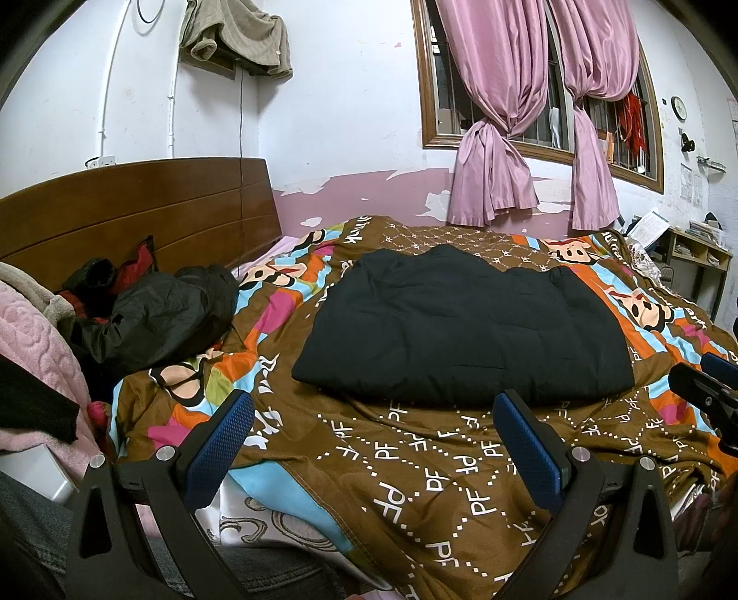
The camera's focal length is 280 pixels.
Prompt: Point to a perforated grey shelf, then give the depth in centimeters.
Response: I can't answer that: there isn't a perforated grey shelf in the photo.

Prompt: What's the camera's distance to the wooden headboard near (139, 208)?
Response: approximately 57.5 centimetres

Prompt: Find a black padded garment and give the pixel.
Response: (466, 328)

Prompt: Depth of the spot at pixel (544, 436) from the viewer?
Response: approximately 7.1 centimetres

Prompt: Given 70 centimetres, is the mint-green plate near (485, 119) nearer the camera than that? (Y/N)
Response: I can't see the mint-green plate here.

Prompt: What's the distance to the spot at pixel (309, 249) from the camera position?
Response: approximately 121.9 centimetres

